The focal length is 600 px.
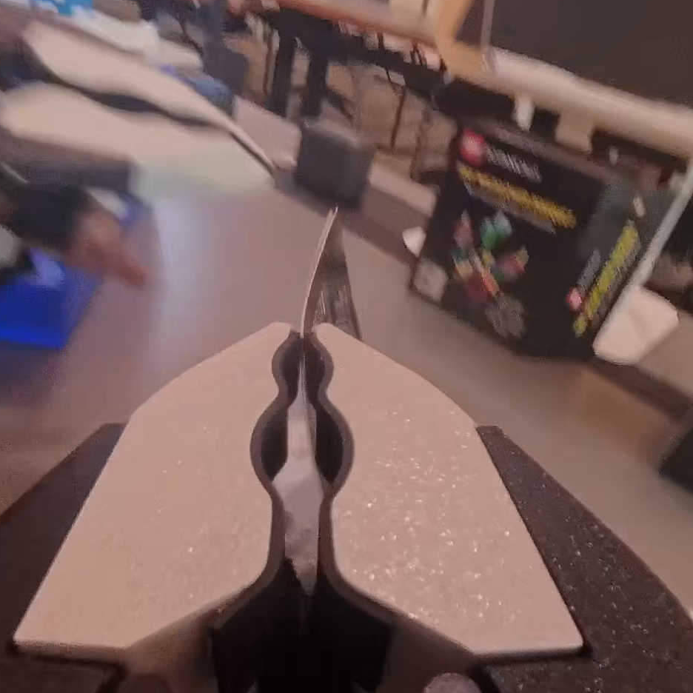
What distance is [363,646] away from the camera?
0.231 ft

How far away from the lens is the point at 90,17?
0.781 m

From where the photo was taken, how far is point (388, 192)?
682 millimetres

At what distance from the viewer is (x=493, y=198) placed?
42.5 cm

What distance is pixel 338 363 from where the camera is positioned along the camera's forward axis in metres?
0.111

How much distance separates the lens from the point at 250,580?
0.070m

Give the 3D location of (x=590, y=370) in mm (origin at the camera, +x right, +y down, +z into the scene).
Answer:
(176, 20, 451)

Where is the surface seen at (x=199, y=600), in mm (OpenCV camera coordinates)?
(-17, 29, 67)

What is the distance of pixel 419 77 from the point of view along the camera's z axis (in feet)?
6.556

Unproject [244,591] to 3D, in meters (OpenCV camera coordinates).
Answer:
(-0.012, 0.029, 0.068)

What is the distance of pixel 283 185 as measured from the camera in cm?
62.6

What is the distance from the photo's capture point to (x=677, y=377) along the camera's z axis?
476 millimetres
